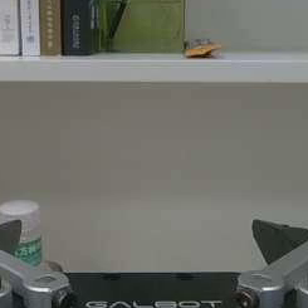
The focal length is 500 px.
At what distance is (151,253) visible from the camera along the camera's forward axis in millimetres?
710

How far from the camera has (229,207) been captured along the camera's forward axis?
27.43 inches

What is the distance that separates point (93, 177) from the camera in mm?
679

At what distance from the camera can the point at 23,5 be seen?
43.9cm

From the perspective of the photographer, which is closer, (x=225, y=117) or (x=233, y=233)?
(x=225, y=117)

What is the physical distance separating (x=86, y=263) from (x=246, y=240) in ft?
0.739

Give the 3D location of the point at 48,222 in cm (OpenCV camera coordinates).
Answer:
(-14.8, 9.6, 69.3)

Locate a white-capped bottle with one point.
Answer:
[30,230]

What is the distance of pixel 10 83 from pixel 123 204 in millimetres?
225

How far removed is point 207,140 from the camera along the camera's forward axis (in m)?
0.671

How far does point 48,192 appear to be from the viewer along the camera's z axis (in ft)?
2.236

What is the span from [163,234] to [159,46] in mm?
294

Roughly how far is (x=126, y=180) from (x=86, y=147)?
7.1 cm

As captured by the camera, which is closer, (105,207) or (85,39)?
(85,39)

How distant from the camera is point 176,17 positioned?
50.4 cm

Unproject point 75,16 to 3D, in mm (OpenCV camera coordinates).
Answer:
(-72, -126, 443)

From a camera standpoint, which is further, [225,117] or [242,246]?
[242,246]

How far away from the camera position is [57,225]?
27.33 inches
